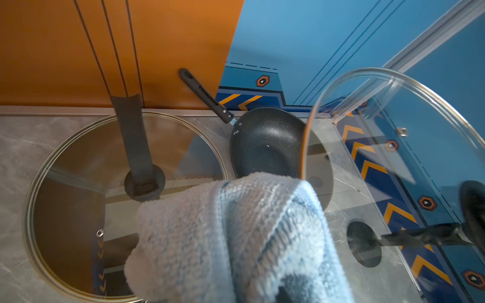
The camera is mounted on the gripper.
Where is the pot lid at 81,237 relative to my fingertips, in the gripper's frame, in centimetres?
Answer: 25.1 centimetres to the left / 15.5 centimetres down / 12.1 centimetres forward
